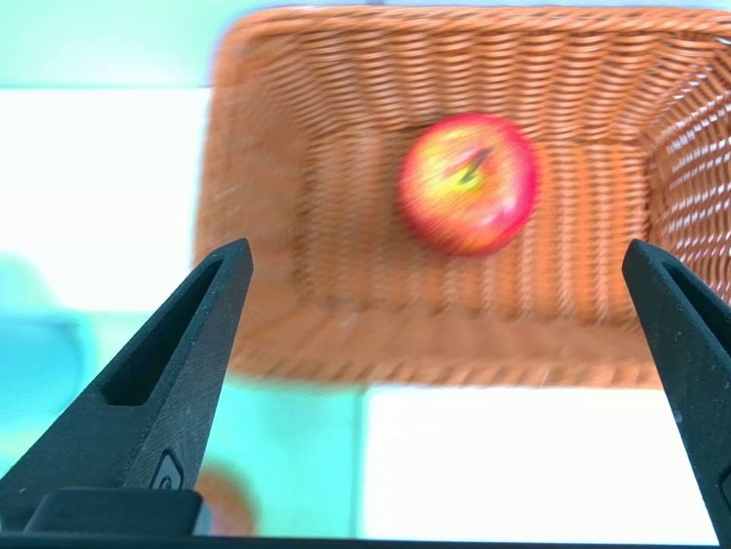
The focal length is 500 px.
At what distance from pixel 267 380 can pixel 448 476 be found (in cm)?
14.1

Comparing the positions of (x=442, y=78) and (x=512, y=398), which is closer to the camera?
(x=442, y=78)

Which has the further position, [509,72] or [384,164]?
[384,164]

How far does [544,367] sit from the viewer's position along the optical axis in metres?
0.227

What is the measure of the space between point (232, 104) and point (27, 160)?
0.689ft

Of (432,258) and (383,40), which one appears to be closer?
(383,40)

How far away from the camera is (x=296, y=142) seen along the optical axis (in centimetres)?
32.8

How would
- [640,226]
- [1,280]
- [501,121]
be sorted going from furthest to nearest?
[1,280] > [640,226] > [501,121]

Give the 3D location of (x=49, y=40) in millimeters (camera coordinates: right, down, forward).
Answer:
(-203, -151, 328)

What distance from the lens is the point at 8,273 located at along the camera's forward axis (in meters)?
0.367

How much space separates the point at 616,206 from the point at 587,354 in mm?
121

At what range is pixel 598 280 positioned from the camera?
305mm

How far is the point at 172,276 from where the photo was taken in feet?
1.157

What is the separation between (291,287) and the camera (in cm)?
31.5

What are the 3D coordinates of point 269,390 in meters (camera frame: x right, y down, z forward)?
(-0.063, 0.077, 0.331)

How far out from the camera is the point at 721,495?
0.077m

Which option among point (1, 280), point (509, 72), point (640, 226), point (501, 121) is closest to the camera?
point (501, 121)

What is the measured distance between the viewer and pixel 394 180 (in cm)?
33.1

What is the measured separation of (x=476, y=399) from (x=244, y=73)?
24.0cm

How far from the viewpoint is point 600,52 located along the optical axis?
10.47 inches

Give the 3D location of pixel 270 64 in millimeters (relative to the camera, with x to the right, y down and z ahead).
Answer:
(-54, -121, 289)

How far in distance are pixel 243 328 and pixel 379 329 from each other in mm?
74

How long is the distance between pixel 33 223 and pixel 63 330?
8.7cm
